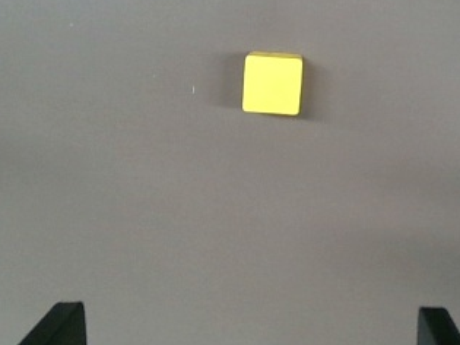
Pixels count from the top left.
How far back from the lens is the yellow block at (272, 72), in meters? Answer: 0.487 meters
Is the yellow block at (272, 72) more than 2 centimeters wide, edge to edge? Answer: yes
